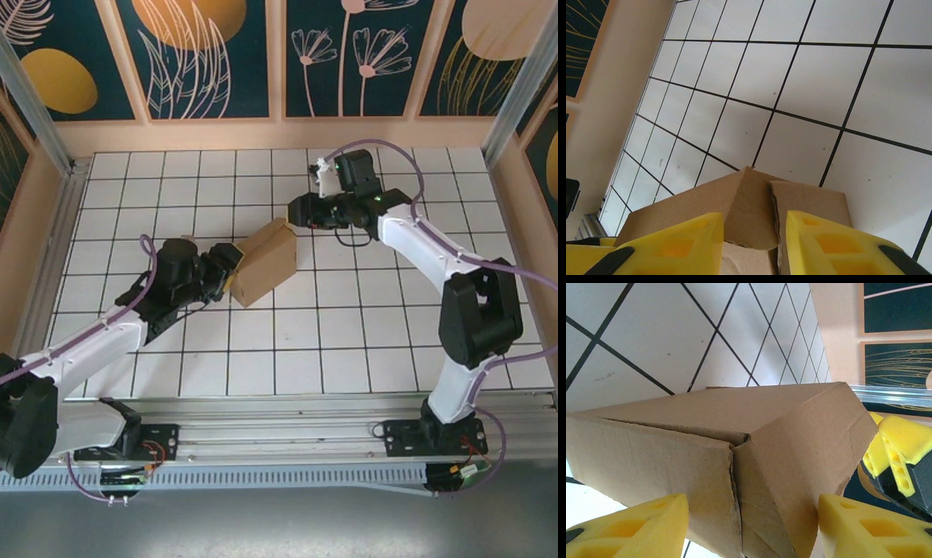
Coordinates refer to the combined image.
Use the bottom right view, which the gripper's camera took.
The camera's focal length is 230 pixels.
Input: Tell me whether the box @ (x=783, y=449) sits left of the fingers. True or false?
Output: false
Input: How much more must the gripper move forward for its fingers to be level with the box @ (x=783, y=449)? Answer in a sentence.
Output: The box @ (x=783, y=449) is 0.6 cm ahead.
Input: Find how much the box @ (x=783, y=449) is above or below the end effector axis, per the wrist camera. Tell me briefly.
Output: Around 2.3 cm up, I think.
